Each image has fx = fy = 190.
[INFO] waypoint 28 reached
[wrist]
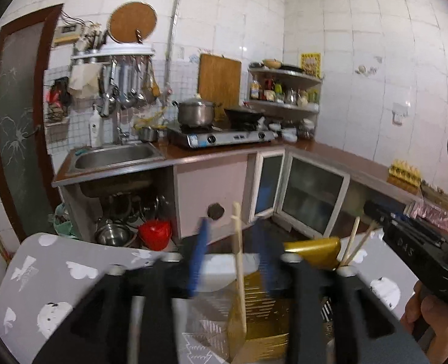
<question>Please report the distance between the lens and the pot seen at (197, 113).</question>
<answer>106.9 centimetres</answer>
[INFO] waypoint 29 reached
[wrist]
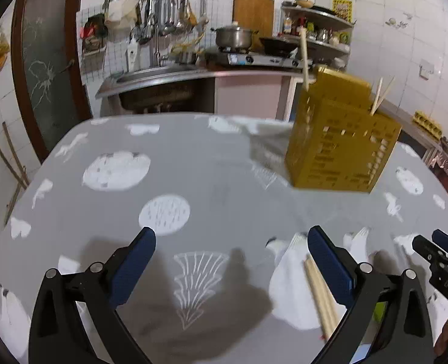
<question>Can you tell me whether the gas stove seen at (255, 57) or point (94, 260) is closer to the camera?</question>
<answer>point (94, 260)</answer>
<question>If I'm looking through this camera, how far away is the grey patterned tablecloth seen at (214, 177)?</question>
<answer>25.8 centimetres</answer>
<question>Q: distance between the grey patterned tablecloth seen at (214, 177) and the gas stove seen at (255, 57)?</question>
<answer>105.1 centimetres</answer>
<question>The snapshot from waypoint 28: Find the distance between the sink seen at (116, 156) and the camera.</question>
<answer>89.5 centimetres</answer>
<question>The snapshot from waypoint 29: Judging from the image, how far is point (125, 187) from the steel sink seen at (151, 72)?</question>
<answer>99.8 centimetres</answer>
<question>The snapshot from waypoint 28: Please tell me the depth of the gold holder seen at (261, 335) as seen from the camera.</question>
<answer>20.5 centimetres</answer>
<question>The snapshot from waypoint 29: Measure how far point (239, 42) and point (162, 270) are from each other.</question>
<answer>125.7 centimetres</answer>
